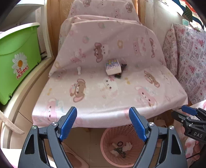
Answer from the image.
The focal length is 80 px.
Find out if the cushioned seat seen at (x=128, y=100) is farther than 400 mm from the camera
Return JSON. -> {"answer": false}
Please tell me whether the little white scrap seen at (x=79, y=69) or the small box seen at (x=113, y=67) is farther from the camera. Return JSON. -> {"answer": "little white scrap"}
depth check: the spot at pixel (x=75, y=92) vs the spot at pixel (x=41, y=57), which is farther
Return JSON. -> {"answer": "spot at pixel (x=41, y=57)"}
